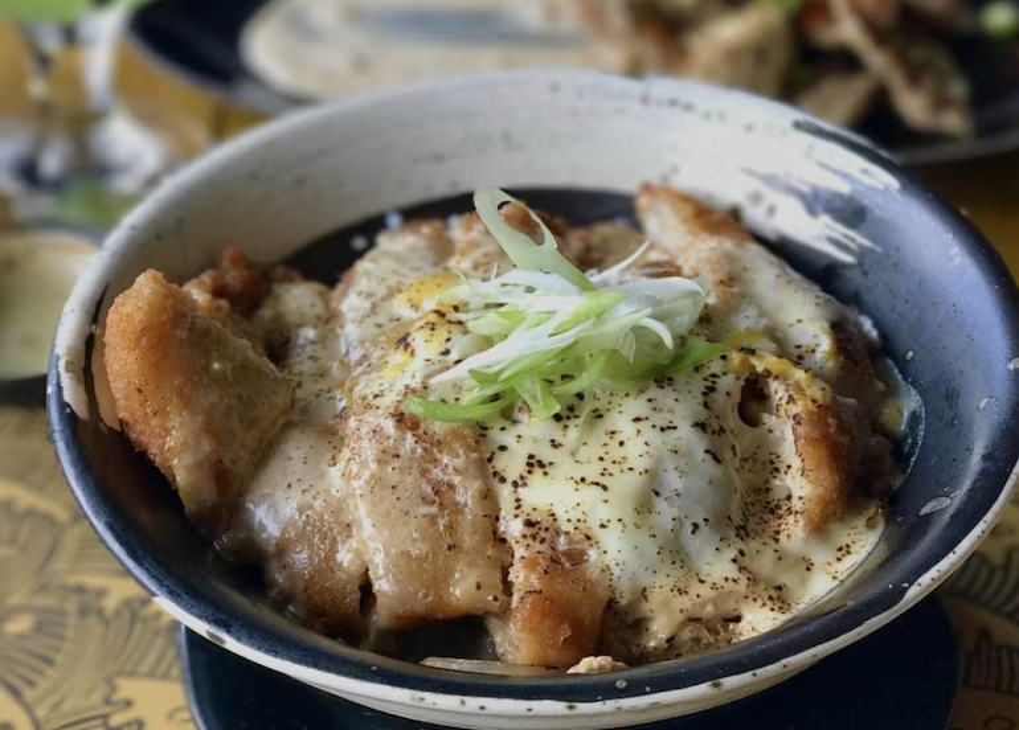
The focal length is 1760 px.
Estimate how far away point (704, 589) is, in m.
0.331
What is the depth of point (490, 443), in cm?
34.2
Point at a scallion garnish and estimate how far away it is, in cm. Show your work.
Location: (563, 327)
Edges: (406, 398), (700, 311)
Size in the image = sqrt((700 - 406)^2 + (398 - 311)^2) = 307 px
True size: about 6.1 cm
Depth = focal length * true size / size in the image = 1760 * 6.1 / 307 = 35.0 cm
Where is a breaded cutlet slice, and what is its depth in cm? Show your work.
Location: (191, 396)
Edges: (138, 279), (238, 493)
Size in the image = sqrt((238 - 138)^2 + (493 - 279)^2) = 236 px
True size: about 4.6 cm
Depth = focal length * true size / size in the image = 1760 * 4.6 / 236 = 34.3 cm
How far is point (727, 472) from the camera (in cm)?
34.3
